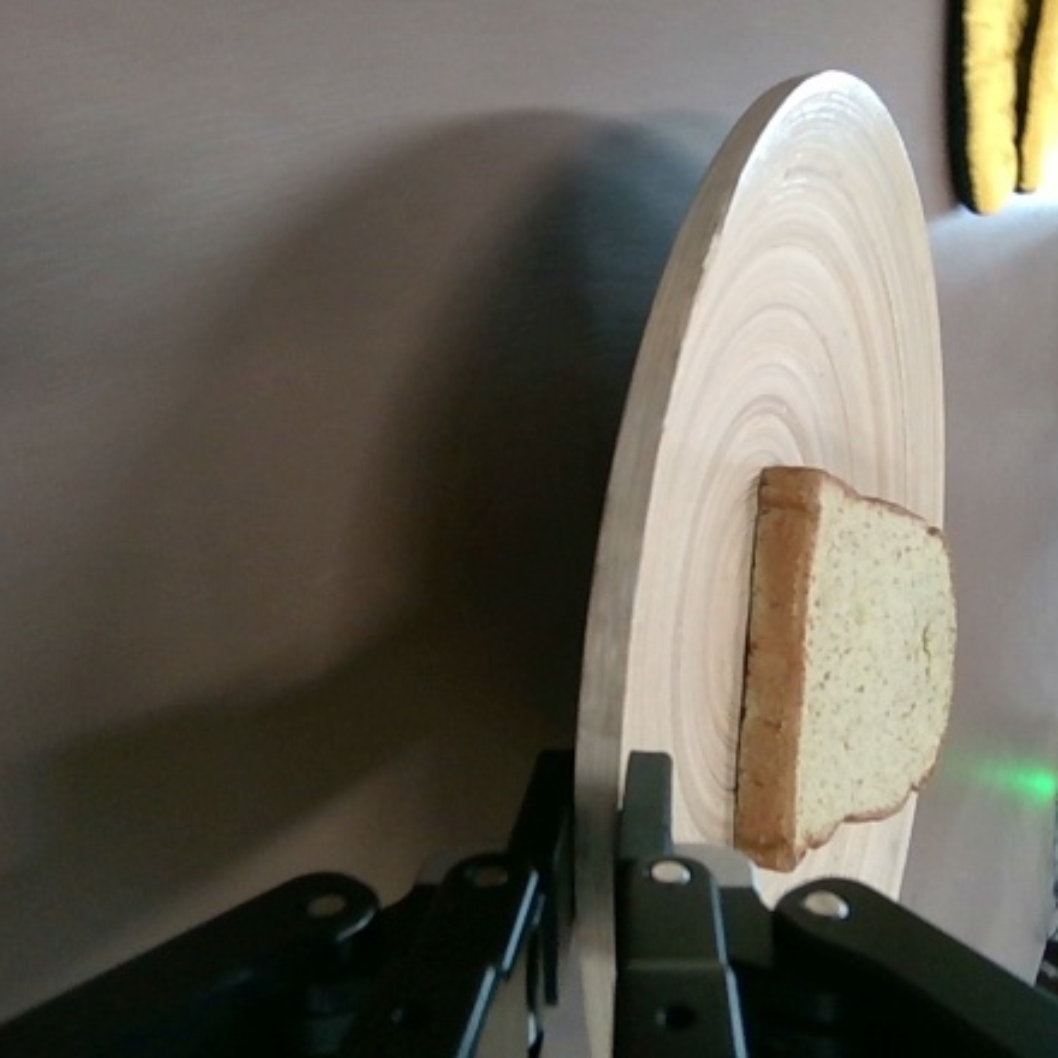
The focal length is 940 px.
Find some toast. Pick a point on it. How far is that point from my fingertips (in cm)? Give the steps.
Where the fingertips would meet: pixel (600, 843), depth ≈ 16.4 cm
Toast: pixel (869, 650), depth ≈ 29.8 cm
Forward = object depth - fingertip depth = 29.8 - 16.4 = 13.4 cm
Right of the fingertips ≈ 7.7 cm
Down from the fingertips ≈ -1.1 cm
Distance = √(forward² + right² + down²) = √(13.4² + 7.7² + (-1.1)²) = 15.5 cm
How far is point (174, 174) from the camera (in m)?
0.153
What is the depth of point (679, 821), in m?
0.228
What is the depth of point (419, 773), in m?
0.211
